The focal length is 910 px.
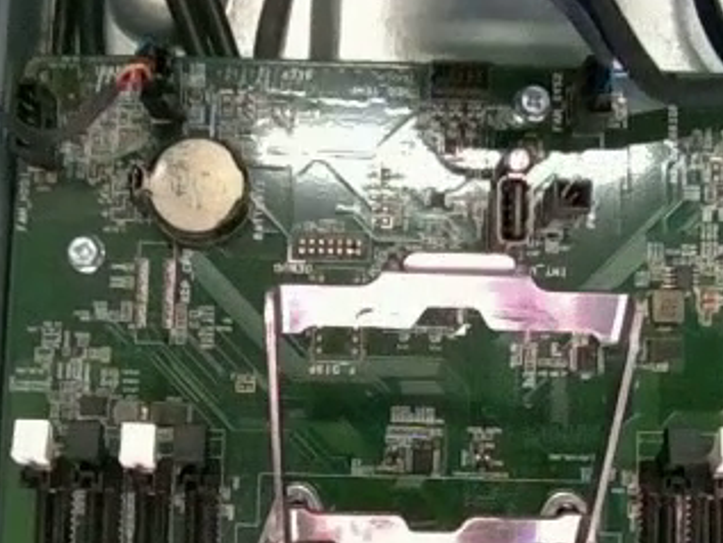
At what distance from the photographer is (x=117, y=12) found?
0.728 feet

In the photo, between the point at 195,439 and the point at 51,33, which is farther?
the point at 51,33

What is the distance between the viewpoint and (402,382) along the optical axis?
0.189 meters

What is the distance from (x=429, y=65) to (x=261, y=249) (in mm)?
54

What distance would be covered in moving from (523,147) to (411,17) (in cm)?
4.5

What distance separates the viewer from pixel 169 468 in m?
0.178

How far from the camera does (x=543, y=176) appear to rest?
7.78 inches

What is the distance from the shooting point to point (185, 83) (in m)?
0.202

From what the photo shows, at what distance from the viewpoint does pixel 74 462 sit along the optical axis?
17.2cm

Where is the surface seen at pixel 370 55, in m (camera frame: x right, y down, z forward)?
(0.002, -0.050, 0.218)

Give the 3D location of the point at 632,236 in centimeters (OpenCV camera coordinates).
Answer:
(5.8, -0.7, 19.5)

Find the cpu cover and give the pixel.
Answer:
(452, 302)

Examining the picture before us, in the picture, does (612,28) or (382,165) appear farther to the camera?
(382,165)

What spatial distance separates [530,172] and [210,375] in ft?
0.264

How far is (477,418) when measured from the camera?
188 mm

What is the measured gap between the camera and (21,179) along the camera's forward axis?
0.647ft

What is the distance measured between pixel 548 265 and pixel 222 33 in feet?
0.302

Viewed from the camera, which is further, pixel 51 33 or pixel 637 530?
pixel 51 33
